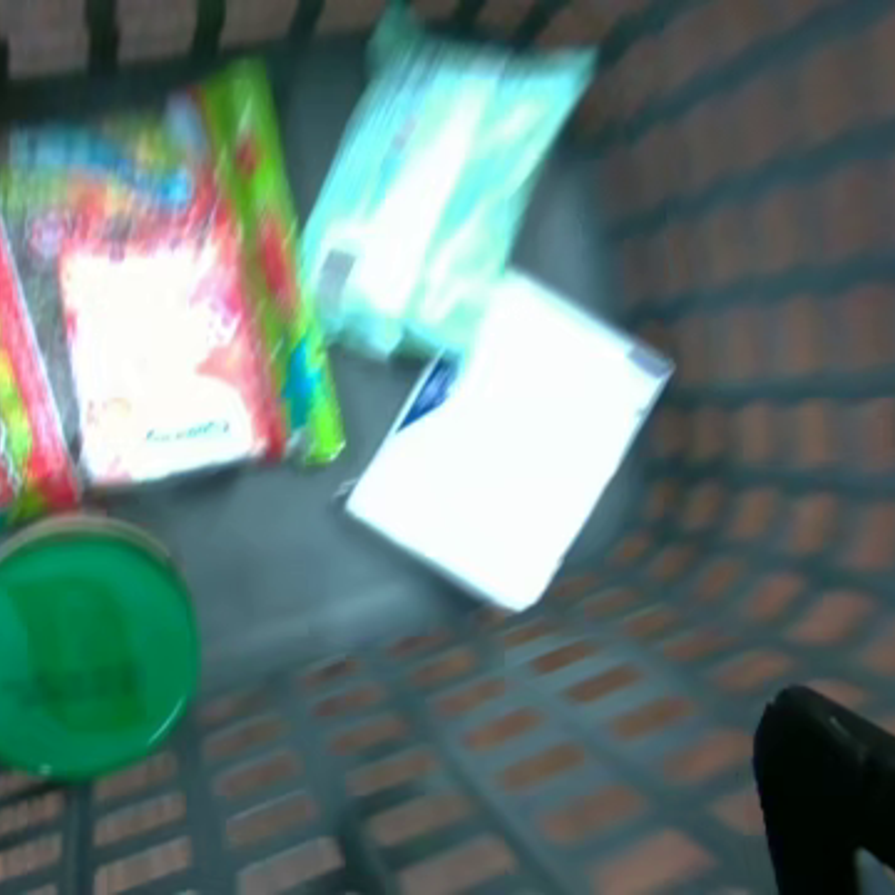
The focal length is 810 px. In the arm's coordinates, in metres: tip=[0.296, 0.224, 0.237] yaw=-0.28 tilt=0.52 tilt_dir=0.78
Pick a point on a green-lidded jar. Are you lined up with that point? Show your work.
Green-lidded jar: at (73, 667)
Spot straight below the gripper: (189, 532)
Offset right in the picture ≈ -0.037 m
Offset up in the picture ≈ -0.027 m
Picture right, in the arm's axes = (cos(yaw), sin(yaw)) = (cos(-0.28), sin(-0.28)) = (0.961, -0.276)
Picture up, in the arm's axes = (-sin(yaw), cos(yaw)) = (0.276, 0.961)
Move = offset right * picture right + offset up * picture up = -0.037 * (0.961, -0.276) + (-0.027) * (0.276, 0.961) = (-0.043, -0.016) m
Target = tip + move = (0.296, 0.224) + (-0.043, -0.016) = (0.253, 0.208) m
Length of the move = sqrt((-0.043)^2 + (-0.016)^2) = 0.046 m
Lined up (within 0.02 m)? 0.046 >= 0.02, so no
